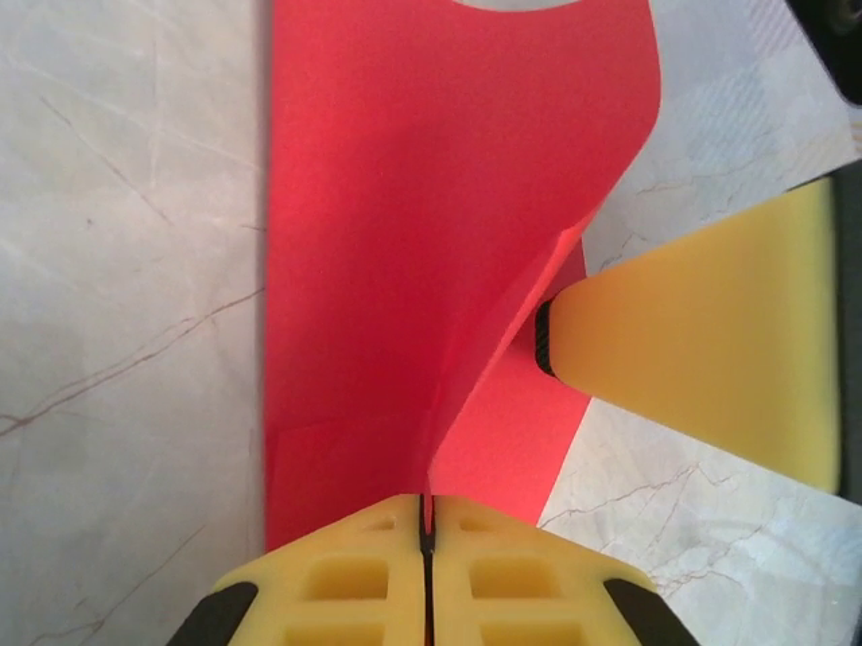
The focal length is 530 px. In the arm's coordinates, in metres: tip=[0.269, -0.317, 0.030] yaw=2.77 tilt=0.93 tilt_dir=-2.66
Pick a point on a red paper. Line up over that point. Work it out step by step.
Red paper: at (453, 137)
Spot straight below the gripper: (384, 516)
Offset right in the picture: about 0.012 m
Offset up in the picture: about 0.081 m
Picture right, in the arm's axes = (cos(yaw), sin(yaw)) = (cos(2.77), sin(2.77)) = (-0.932, 0.363)
Picture up, in the arm's axes = (-sin(yaw), cos(yaw)) = (-0.363, -0.932)
Move = offset right * picture right + offset up * picture up = 0.012 * (-0.932, 0.363) + 0.081 * (-0.363, -0.932) = (-0.041, -0.071) m
Target = tip + move = (0.269, -0.317) + (-0.041, -0.071) = (0.228, -0.388) m
Length of the move = sqrt((-0.041)^2 + (-0.071)^2) = 0.082 m
Lined up already (within 0.02 m)? 0.082 >= 0.02, so no
